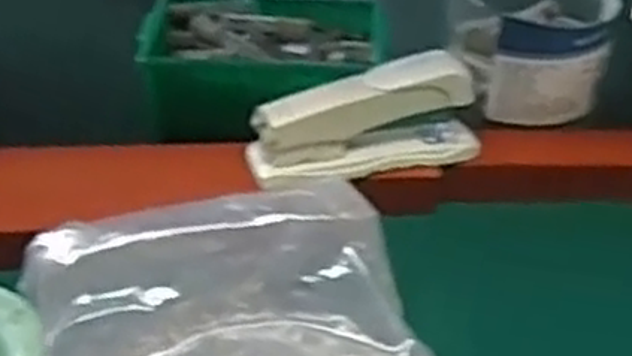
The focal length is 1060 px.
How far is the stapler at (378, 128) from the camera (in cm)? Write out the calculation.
Edge pixels: (251, 128), (475, 98)
Actual size ≈ 12.1 cm
Size in pixels = √((475 − 251)² + (128 − 98)²) = 226 px
Depth = focal length × actual size ÷ size in pixels = 1060 × 12.1 ÷ 226 = 56.8 cm
